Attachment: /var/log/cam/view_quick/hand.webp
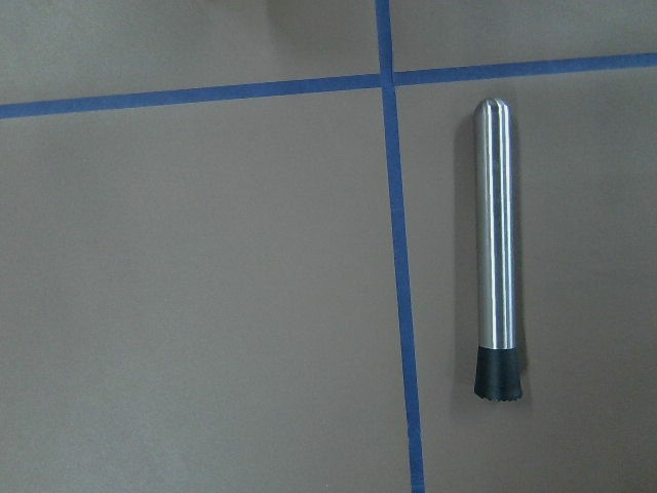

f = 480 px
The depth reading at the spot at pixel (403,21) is 0.341 m.
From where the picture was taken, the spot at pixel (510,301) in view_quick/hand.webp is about 0.336 m away.
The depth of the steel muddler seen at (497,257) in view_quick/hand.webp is 0.335 m.
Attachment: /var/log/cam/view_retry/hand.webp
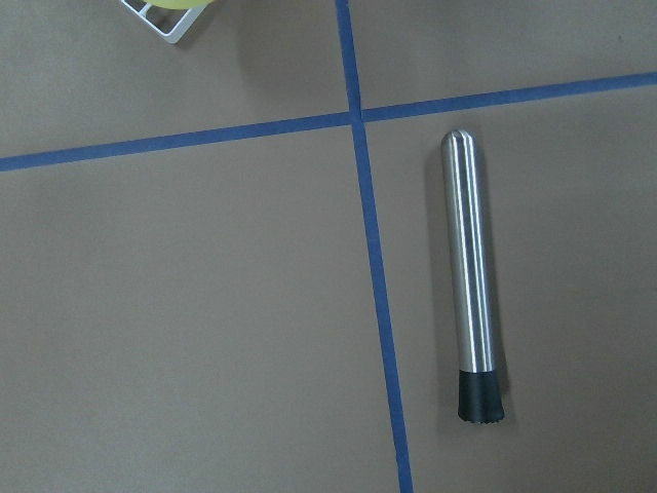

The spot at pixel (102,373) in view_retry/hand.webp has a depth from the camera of 0.363 m.
